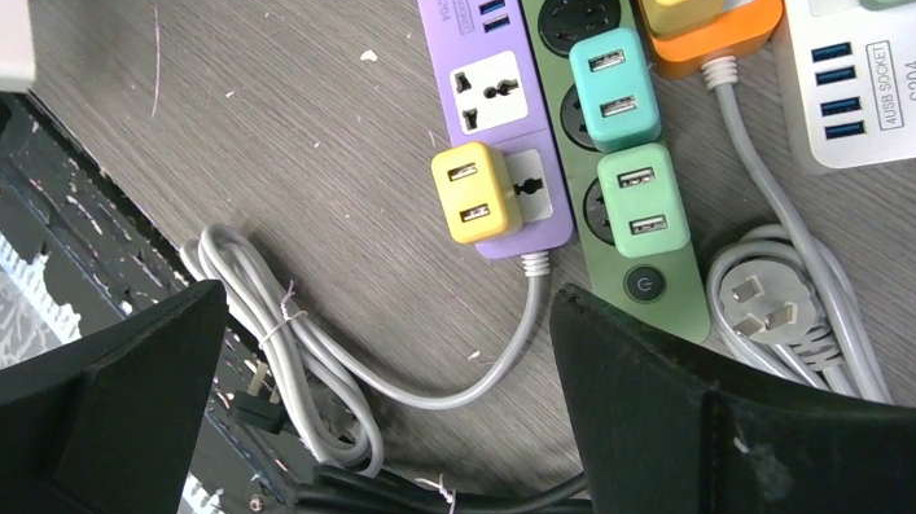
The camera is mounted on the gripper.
from the fingertips, is the white power strip at [860, 58] under 0.13 meters away
Reply YES or NO.

NO

Fingertips: closer than 0.06 meters to the plug at [609, 65]? Reply YES or NO.

NO

